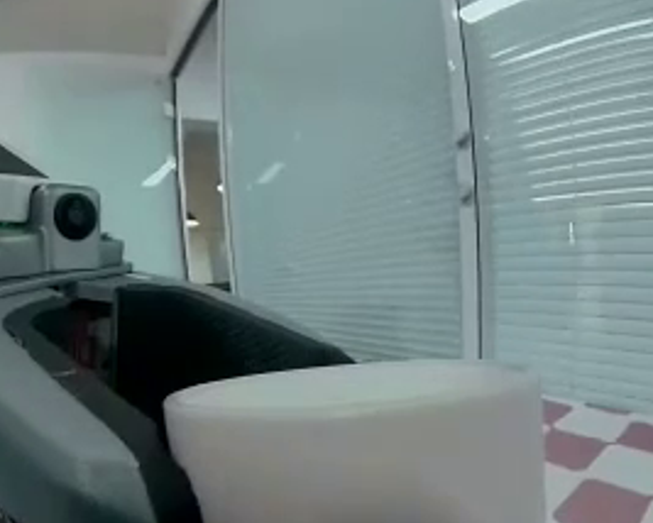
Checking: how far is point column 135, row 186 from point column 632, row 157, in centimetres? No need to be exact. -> 292 centimetres
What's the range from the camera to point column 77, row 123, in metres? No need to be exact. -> 2.51 metres
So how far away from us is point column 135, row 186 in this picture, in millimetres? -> 2704 millimetres
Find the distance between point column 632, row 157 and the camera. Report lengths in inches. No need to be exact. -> 17 inches
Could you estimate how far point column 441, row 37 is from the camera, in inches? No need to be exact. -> 28 inches
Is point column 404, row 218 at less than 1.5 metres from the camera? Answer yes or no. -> yes
